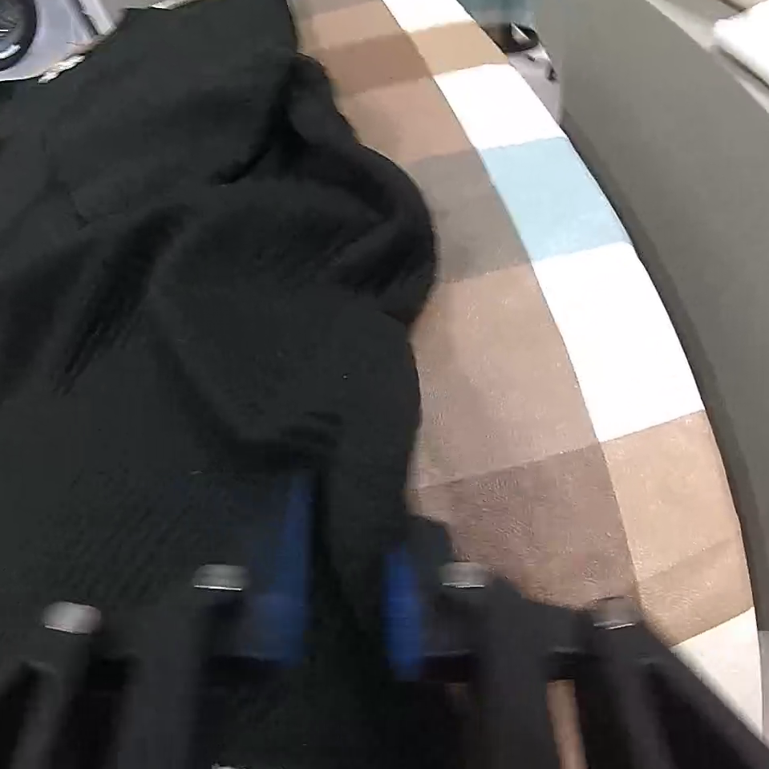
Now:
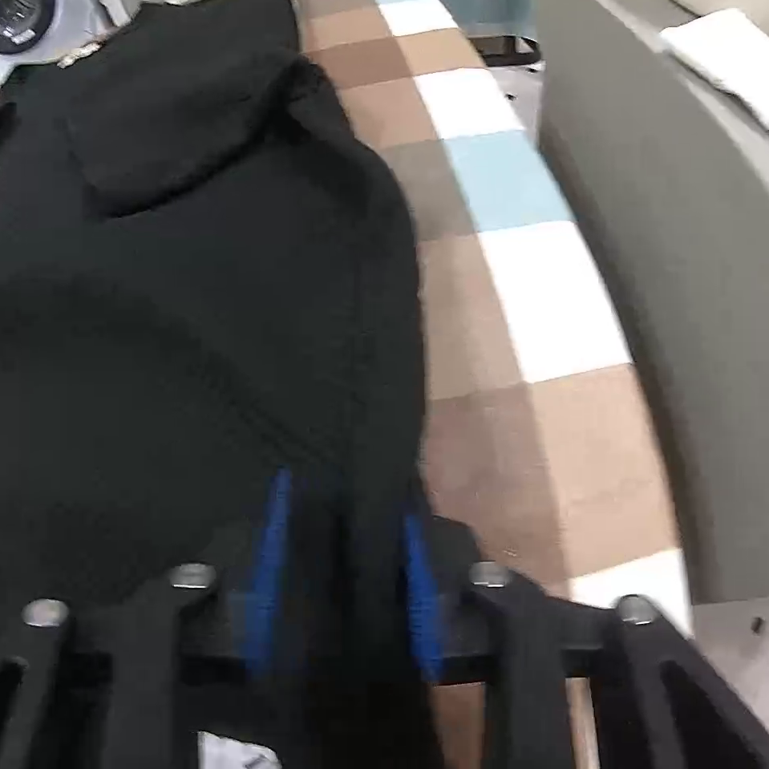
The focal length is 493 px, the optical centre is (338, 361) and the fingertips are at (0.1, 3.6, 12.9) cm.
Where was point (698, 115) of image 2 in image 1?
[758, 120]
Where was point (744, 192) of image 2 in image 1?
out of view
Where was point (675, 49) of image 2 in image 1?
[728, 46]
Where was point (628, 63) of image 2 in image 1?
[672, 58]
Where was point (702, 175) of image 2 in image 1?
[763, 186]
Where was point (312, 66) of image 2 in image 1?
[313, 66]
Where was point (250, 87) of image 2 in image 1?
[248, 94]
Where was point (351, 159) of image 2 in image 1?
[368, 172]
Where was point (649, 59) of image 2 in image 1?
[698, 55]
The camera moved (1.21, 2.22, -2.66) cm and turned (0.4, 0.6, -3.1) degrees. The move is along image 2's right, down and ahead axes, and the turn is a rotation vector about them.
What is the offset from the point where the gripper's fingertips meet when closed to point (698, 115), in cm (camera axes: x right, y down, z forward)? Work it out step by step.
Match in image 1: (758, 120)
Lens distortion: too large to triangulate
Depth ≈ 15.0 cm
Right of the camera ≈ 15.6 cm
Down from the camera ≈ -10.6 cm
Offset = (right, down, depth) - fingertips = (15.6, -10.6, 15.0) - (0.1, 3.6, 12.9) = (15.5, -14.2, 2.1) cm
Would the fingertips close on that exact spot? no
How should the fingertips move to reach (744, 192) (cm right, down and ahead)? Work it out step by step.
Match in image 1: out of view, so can't triangulate
Depth ≈ 13.4 cm
Right of the camera ≈ 15.8 cm
Down from the camera ≈ -6.6 cm
Offset = (right, down, depth) - fingertips = (15.8, -6.6, 13.4) - (0.1, 3.6, 12.9) = (15.7, -10.2, 0.5) cm
Would the fingertips close on that exact spot? no
